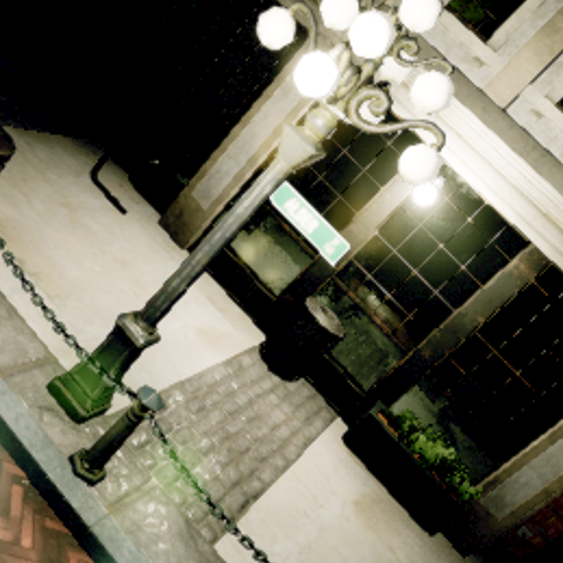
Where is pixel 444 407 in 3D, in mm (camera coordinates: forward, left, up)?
(8197, -1868, -1480)

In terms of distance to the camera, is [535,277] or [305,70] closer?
[305,70]

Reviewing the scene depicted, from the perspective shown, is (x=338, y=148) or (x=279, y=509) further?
(x=338, y=148)

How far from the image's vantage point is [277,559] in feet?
18.1

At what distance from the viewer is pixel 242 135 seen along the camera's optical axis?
338 inches

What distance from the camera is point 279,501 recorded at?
6187mm

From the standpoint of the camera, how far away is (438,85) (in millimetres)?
4052

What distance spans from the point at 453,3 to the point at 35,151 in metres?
4.96

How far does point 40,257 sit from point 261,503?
3004 millimetres

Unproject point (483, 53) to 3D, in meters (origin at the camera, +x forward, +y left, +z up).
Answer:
(7.67, -2.13, 2.42)

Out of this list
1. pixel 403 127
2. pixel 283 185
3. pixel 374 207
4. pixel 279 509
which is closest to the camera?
pixel 403 127

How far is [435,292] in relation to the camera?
8088 mm

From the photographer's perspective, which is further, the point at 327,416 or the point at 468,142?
the point at 327,416

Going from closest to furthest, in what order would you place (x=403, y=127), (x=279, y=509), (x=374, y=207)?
(x=403, y=127) < (x=279, y=509) < (x=374, y=207)

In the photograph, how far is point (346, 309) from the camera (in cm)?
848

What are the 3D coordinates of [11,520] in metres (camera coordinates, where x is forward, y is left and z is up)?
(4.14, 1.67, -1.48)

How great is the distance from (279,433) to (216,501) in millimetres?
1692

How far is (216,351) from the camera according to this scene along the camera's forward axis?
749cm

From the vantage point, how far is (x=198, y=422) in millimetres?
6193

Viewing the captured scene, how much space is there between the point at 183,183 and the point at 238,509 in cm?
500

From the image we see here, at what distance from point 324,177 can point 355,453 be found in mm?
3248

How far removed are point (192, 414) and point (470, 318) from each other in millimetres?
3465

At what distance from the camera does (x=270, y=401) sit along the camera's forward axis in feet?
24.7
